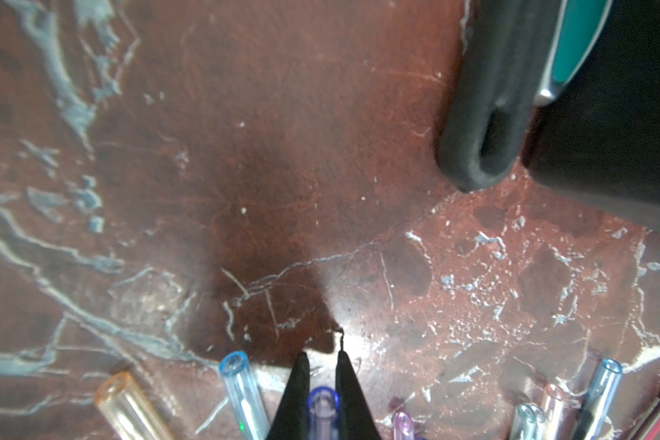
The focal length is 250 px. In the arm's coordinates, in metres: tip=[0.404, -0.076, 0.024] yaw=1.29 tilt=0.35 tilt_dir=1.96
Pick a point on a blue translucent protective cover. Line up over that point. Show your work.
Blue translucent protective cover: pixel (322, 408)
Going straight down, the gripper lands at: (322, 361)
Gap right in the image ≈ -0.004 m
Gap up in the image ≈ -0.005 m
Image right, in the arm's axes = (cos(yaw), sin(yaw)) = (cos(1.29), sin(1.29)) = (0.277, 0.961)
Image up, in the arm's axes = (-sin(yaw), cos(yaw)) = (-0.961, 0.277)
Move = gap right × image right + gap up × image up = -0.004 × (0.277, 0.961) + (-0.005) × (-0.961, 0.277) = (0.004, -0.005) m
New position = tip + move = (0.404, -0.076) + (0.004, -0.005) = (0.408, -0.081) m
Length of the move = √(0.004² + (-0.005)²) = 0.006 m
Already lined up (within 0.02 m)? 0.006 < 0.02, so yes
